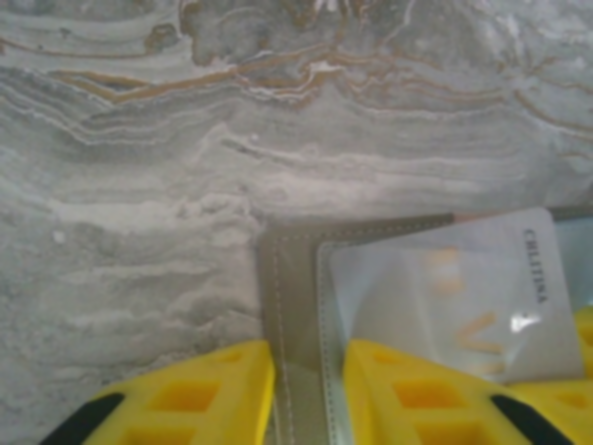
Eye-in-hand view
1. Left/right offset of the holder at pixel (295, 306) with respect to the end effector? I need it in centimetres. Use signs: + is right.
-0.3
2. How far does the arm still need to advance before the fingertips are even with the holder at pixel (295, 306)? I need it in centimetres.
0.9
